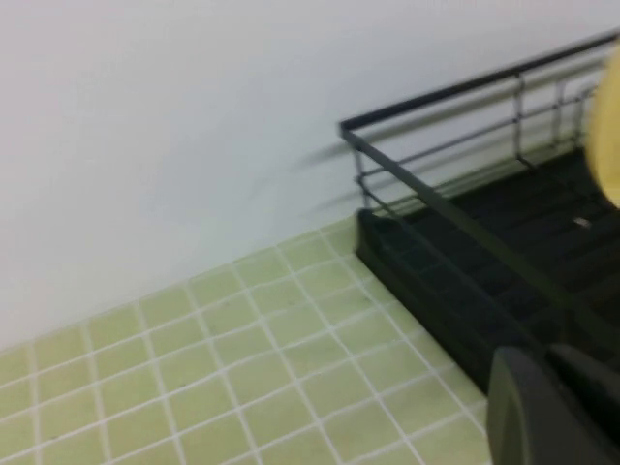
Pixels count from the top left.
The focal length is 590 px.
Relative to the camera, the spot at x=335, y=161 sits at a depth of 21 in.
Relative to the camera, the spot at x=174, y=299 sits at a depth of 19 in.
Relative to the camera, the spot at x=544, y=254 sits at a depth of 20 in.
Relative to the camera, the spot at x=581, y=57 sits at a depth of 22 in.
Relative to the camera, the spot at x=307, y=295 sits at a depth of 19 in.
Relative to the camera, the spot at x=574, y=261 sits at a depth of 20 in.
